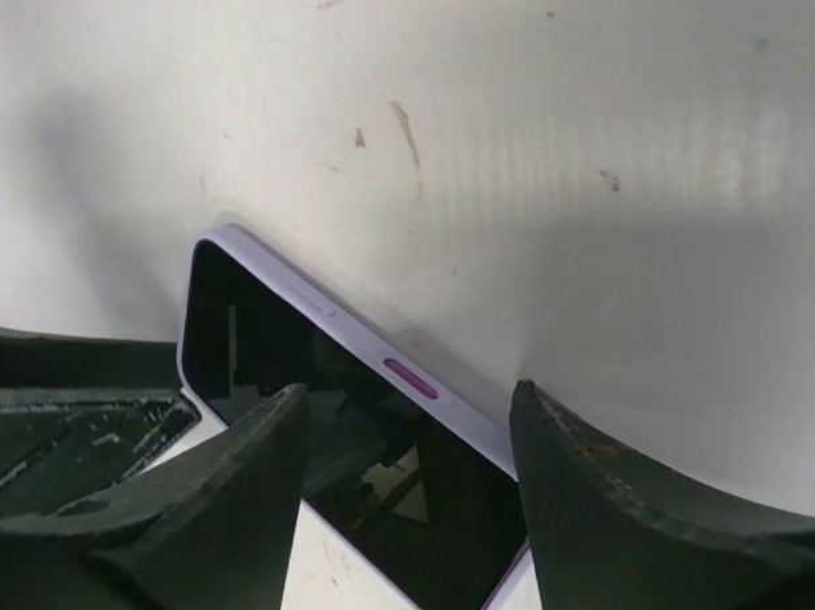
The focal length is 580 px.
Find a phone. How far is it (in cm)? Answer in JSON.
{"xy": [408, 484], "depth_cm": 17.8}
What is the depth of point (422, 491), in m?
0.175
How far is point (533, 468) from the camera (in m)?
0.126
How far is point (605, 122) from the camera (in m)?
0.125
